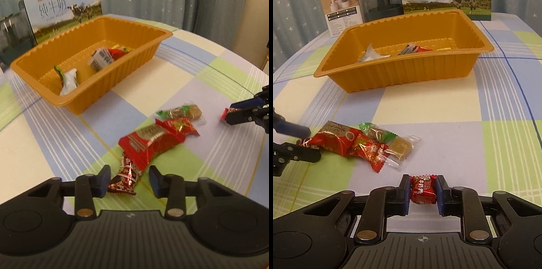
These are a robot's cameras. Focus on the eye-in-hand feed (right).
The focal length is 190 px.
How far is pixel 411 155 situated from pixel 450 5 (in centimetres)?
49.5

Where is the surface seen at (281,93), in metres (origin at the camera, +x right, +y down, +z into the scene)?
(-0.309, -0.097, 0.386)

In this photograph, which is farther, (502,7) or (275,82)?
(502,7)

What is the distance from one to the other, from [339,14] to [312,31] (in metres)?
0.408

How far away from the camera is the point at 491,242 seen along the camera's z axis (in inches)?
2.05

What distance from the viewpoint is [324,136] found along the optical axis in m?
0.218

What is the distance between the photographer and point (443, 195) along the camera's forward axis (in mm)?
96

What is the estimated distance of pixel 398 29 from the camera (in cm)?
38.4

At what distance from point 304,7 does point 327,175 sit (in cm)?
92.2

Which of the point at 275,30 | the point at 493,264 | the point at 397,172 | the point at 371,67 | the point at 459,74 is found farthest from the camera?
the point at 275,30

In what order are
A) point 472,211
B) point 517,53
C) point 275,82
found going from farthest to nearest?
1. point 275,82
2. point 517,53
3. point 472,211

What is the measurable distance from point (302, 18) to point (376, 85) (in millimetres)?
832

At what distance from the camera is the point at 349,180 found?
0.205 meters

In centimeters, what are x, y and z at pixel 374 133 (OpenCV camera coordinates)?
(-3.8, -0.1, 21.9)

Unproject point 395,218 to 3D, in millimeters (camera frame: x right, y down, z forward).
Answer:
(-13, 78, 169)

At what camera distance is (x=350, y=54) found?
0.371 m

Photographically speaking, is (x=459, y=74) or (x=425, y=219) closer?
(x=425, y=219)

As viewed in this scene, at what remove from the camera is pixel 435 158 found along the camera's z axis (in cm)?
20.5

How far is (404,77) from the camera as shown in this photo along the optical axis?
289 millimetres

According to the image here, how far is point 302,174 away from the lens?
0.723 feet

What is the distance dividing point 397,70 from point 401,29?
0.579 ft

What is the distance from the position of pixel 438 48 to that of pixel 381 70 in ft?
0.541

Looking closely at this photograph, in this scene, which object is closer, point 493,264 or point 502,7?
point 493,264
